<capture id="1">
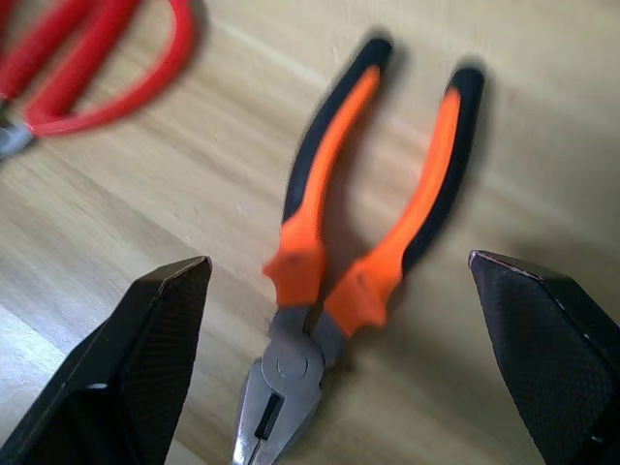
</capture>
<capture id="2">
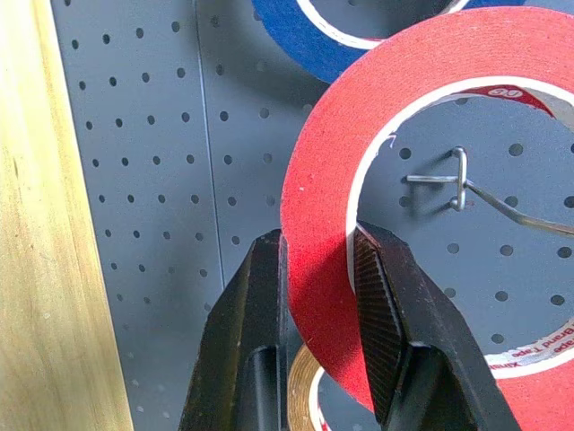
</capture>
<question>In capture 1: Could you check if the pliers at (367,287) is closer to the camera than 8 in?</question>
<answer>yes</answer>
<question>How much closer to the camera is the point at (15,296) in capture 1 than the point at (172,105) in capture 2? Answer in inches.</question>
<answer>2.8 in</answer>
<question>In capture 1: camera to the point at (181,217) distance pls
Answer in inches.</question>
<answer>roughly 5.6 in</answer>
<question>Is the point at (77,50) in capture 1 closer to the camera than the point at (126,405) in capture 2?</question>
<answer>yes</answer>
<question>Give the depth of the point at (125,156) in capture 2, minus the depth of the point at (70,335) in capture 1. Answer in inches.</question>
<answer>3.8 in</answer>
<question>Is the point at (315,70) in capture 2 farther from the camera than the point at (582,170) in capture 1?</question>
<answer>yes</answer>
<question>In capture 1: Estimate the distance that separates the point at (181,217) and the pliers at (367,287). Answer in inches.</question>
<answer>roughly 2.9 in</answer>
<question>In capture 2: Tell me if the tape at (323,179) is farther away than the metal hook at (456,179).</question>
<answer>no</answer>
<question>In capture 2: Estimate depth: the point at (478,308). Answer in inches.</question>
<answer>roughly 7.3 in</answer>
